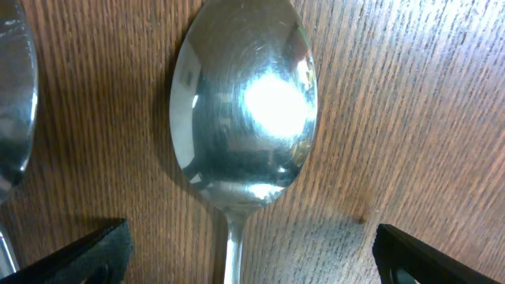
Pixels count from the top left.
vertical offset of the spoon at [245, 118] from the tool axis in the tool frame in meters? Reply in plain English.
Answer: 0.05m up relative to the gripper axis.
Say the depth of the spoon. (in meters) Reply in plain English.
Answer: Somewhere near 0.07m.
